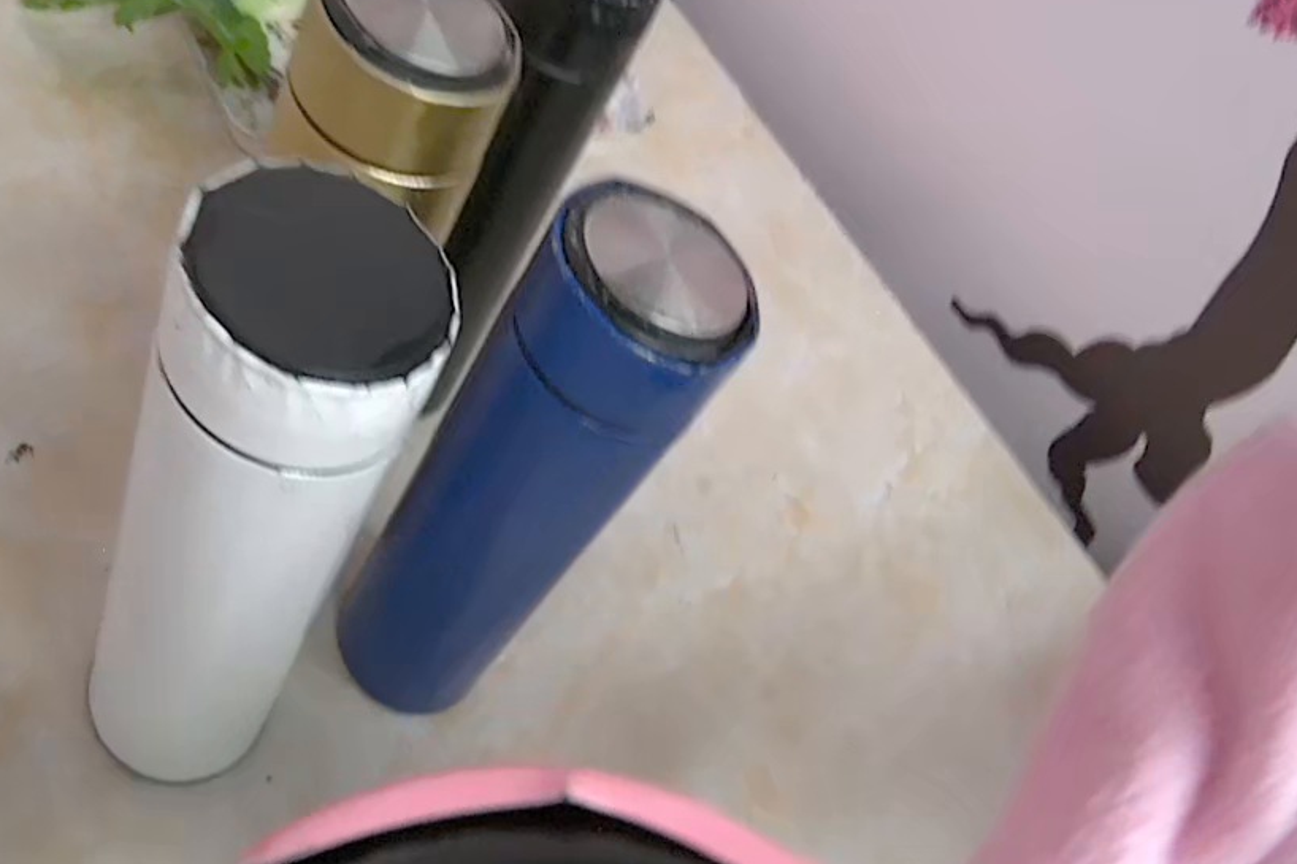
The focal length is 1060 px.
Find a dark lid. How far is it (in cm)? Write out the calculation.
Position in the image: (314, 262)
Opposite edges: (197, 214), (446, 338)
Apparent size = √((446 − 197)² + (338 − 214)²) = 278 px
Physical size ≈ 5.9 cm
Distance from the camera = focal length × physical size ÷ apparent size = 1060 × 5.9 ÷ 278 = 22.5 cm
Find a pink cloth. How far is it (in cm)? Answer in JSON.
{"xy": [1286, 744], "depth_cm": 14.0}
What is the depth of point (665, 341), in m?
0.271
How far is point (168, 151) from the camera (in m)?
0.542
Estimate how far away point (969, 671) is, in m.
0.586
